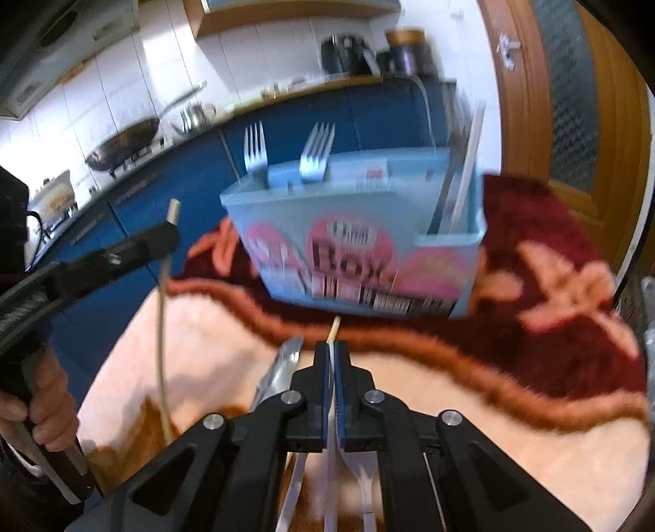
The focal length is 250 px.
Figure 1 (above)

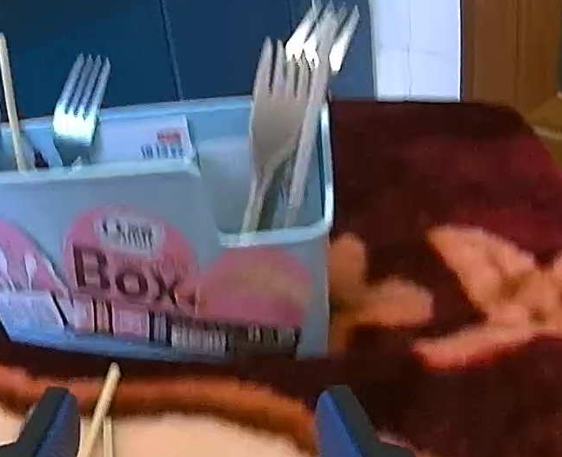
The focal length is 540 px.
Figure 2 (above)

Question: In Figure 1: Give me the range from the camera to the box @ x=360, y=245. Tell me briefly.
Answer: Close to 15.3 centimeters.

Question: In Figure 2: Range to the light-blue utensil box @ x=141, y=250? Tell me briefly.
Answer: Maybe 21.9 centimeters.

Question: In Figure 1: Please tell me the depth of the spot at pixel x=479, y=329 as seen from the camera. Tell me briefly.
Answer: Somewhere near 15.4 centimeters.

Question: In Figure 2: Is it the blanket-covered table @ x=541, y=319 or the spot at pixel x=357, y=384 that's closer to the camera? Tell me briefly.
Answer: The spot at pixel x=357, y=384 sits closer.

